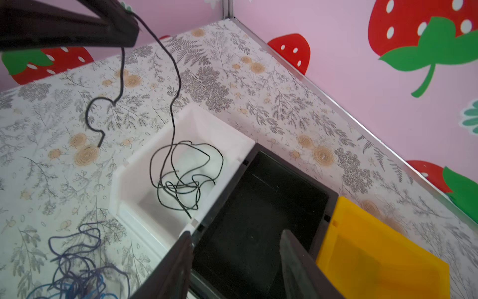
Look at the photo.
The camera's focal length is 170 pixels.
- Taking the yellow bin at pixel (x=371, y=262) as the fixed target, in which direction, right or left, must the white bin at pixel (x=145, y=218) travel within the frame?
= right
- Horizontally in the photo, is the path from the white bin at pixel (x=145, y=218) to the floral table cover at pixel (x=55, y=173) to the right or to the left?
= left
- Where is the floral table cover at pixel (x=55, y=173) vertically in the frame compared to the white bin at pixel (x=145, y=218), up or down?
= up
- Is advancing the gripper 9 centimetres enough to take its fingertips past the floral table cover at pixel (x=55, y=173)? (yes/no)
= No.
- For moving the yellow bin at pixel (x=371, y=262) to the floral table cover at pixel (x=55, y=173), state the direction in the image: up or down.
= up
